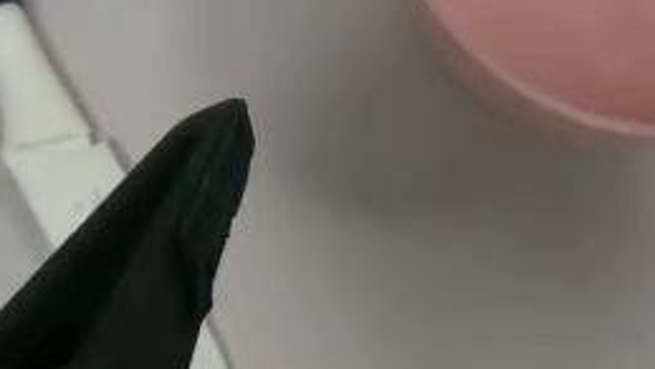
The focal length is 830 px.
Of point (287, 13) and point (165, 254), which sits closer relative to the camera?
point (165, 254)

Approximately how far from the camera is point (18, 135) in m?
0.278

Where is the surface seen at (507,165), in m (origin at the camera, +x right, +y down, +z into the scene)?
(0.063, -0.007, 0.291)

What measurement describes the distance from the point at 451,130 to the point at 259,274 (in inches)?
3.22

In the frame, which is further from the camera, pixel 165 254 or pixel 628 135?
pixel 628 135

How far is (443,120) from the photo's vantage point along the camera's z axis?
0.294 meters

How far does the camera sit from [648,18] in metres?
0.296

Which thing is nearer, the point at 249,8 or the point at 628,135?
the point at 628,135

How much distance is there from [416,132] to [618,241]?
0.269 feet

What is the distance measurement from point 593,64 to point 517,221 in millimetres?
66

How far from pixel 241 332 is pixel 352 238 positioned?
1.79 inches

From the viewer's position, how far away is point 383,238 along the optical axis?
28.3cm

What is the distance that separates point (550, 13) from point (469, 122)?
55 mm

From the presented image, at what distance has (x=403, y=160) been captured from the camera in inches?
11.42

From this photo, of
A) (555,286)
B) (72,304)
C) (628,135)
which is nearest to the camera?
(72,304)

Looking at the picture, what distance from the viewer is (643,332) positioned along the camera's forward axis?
276mm

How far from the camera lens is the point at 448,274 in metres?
0.280

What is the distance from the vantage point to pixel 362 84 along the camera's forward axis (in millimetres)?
297

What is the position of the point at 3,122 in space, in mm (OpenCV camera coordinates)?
(-99, -20, 288)

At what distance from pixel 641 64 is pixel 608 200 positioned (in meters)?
0.052

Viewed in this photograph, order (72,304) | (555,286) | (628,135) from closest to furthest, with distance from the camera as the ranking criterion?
(72,304), (628,135), (555,286)

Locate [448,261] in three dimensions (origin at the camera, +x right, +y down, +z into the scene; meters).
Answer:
(0.041, 0.026, 0.281)

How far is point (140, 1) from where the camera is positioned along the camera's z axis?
11.88 inches
